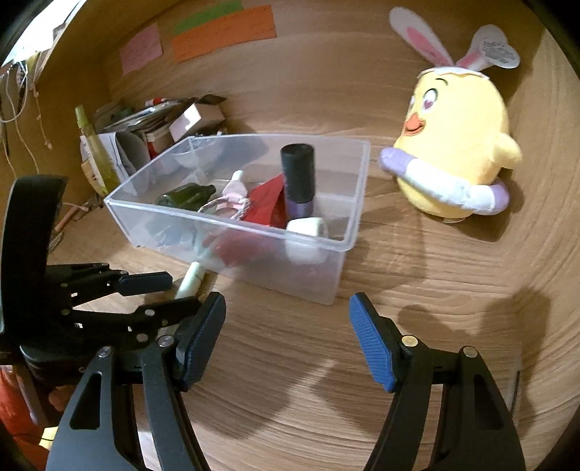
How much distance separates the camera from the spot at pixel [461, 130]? Depth: 13.3 cm.
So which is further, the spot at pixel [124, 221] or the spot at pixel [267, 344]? The spot at pixel [124, 221] is further away.
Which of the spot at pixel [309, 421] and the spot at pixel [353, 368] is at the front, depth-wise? It looks like the spot at pixel [309, 421] is nearer.
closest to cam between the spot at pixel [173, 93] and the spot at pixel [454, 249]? The spot at pixel [454, 249], it seems.
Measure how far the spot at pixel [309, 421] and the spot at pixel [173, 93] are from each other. My estimate is 53.5 cm.
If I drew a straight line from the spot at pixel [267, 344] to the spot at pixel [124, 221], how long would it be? Straight line: 20.6 cm.
